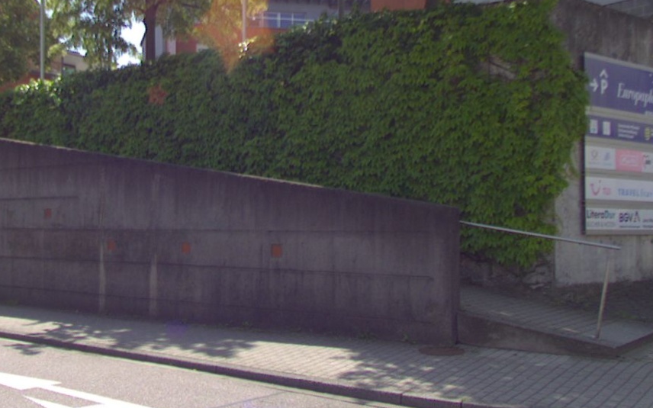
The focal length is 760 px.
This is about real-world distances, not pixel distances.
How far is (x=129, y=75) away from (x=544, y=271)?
8197 millimetres

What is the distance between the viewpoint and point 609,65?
11271mm

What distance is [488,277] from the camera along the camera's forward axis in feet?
35.4

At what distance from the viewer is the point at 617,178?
1133 cm

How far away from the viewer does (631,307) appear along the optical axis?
1071 cm

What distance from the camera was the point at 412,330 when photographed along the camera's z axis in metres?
8.89

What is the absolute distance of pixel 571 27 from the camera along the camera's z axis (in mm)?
10741

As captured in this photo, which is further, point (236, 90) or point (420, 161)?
point (236, 90)

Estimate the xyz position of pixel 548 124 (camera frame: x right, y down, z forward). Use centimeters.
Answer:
(268, -97, 1032)

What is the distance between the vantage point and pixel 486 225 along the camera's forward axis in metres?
10.6

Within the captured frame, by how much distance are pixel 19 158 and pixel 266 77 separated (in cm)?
442

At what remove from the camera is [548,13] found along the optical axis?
10.5m

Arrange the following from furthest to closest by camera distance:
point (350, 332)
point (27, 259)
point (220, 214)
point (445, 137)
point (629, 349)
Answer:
point (27, 259) > point (445, 137) > point (220, 214) > point (350, 332) > point (629, 349)

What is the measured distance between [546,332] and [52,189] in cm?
766

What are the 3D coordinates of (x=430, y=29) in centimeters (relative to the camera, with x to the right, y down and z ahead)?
(140, -238, 1123)

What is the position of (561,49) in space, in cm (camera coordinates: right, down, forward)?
(283, -188, 1035)

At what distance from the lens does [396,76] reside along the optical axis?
446 inches

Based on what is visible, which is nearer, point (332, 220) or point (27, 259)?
point (332, 220)

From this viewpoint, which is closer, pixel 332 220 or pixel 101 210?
pixel 332 220

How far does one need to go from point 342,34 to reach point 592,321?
5090 millimetres

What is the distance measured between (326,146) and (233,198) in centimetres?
231

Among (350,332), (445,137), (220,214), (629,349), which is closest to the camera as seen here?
(629,349)

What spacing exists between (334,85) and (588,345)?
5.38 m
